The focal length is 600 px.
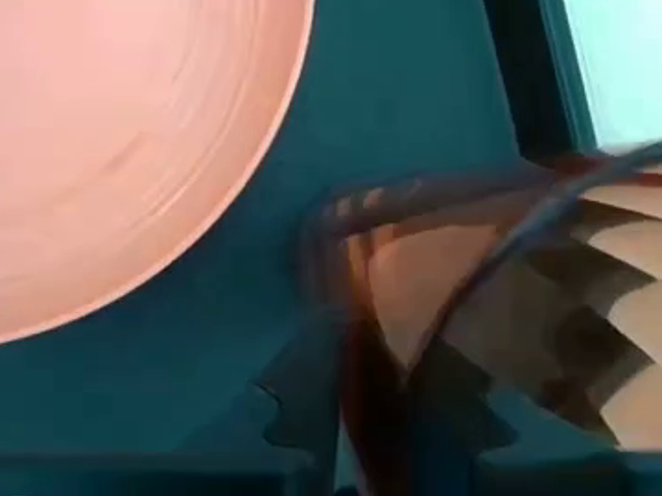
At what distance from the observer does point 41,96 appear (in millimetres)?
198

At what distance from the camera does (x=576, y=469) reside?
0.042 meters

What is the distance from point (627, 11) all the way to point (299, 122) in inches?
5.87

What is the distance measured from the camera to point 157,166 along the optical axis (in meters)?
0.202

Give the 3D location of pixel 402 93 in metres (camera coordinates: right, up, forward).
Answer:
(0.028, 0.060, 0.230)

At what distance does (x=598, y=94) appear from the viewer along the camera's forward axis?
25.2cm

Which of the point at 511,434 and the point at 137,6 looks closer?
the point at 511,434

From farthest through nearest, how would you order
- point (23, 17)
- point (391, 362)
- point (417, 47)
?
point (417, 47) → point (23, 17) → point (391, 362)

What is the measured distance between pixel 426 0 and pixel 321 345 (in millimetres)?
187

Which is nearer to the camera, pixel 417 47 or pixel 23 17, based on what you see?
pixel 23 17

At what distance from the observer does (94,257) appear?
0.642 ft

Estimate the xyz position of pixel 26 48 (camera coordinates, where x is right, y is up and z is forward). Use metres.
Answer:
(-0.105, 0.069, 0.196)

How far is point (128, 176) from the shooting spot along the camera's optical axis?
0.663 feet

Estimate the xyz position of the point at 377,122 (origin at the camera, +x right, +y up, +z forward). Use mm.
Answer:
(17, 48, 229)

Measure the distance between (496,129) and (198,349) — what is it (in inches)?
5.68

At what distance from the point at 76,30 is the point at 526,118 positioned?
17.1 cm

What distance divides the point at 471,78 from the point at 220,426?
20.5cm

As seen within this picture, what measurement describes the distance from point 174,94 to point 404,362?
0.153 meters

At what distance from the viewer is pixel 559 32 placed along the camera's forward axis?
0.748 ft

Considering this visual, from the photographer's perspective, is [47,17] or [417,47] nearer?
[47,17]

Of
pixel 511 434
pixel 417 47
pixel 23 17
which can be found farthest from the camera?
pixel 417 47

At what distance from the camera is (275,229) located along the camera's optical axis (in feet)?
0.732

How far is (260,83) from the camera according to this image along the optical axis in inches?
7.52
